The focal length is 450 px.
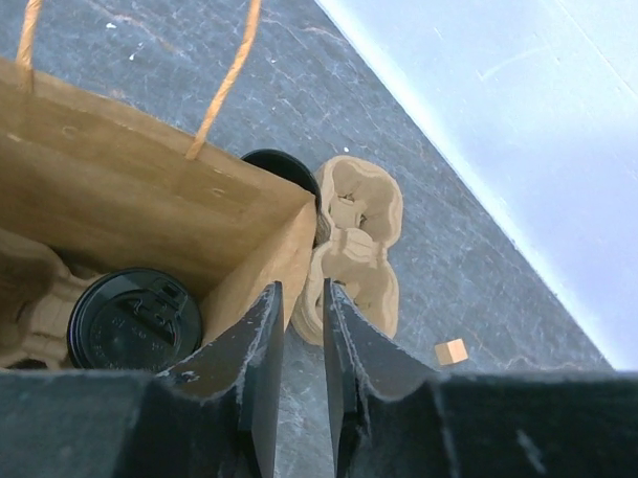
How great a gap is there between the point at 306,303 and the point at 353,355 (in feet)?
1.11

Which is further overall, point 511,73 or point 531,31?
point 511,73

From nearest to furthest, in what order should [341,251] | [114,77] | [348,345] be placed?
[348,345], [341,251], [114,77]

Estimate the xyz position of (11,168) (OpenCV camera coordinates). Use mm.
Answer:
(-183, -42, 263)

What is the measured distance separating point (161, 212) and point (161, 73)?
0.33 meters

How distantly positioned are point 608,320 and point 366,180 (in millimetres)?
459

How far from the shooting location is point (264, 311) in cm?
11.4

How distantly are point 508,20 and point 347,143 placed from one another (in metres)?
0.25

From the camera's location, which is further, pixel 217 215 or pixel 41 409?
pixel 217 215

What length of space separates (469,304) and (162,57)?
1.661 feet

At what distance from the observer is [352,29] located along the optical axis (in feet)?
2.34

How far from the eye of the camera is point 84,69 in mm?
491

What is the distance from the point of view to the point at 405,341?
1.796 feet

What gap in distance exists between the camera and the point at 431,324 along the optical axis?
57.4cm

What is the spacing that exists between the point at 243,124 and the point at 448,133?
33.0 cm

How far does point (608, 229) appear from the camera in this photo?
2.058ft

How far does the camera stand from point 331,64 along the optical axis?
2.199ft

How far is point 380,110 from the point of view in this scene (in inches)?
26.81

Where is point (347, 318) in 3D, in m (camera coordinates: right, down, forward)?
(0.007, 0.019, 0.110)

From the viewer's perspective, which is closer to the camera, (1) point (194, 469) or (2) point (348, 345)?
(1) point (194, 469)

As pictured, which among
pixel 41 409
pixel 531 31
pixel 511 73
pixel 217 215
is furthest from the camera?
pixel 511 73

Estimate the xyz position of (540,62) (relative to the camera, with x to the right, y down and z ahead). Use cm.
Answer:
(28.0, -22.4, 57.9)

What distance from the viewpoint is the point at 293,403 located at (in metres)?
0.46
